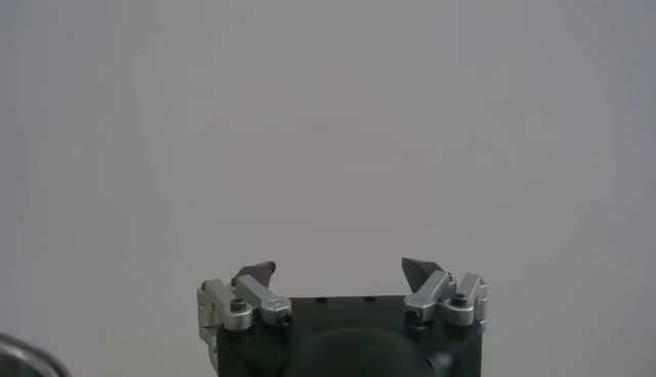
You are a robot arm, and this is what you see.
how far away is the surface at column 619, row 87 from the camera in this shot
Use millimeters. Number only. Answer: 455
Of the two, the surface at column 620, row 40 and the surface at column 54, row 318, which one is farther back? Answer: surface at column 620, row 40
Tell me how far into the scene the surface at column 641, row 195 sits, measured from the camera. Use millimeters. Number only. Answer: 449
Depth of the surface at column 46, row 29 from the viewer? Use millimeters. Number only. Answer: 383
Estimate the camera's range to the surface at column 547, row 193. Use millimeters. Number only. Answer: 442
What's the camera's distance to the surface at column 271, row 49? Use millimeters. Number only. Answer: 411
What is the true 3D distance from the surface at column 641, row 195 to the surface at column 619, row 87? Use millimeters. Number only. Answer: 148
